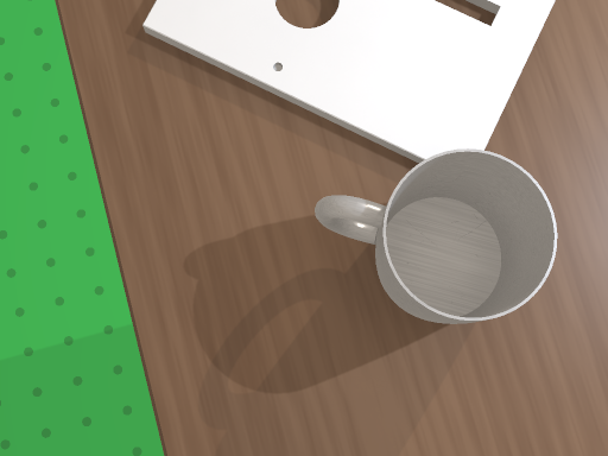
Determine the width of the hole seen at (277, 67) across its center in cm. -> 0.5
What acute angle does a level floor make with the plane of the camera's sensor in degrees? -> 9
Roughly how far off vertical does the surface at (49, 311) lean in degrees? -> 90
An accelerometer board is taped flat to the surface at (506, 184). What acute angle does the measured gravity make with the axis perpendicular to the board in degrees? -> 89
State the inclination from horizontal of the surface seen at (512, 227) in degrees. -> 86
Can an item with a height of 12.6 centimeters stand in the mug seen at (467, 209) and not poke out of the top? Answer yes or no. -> No.
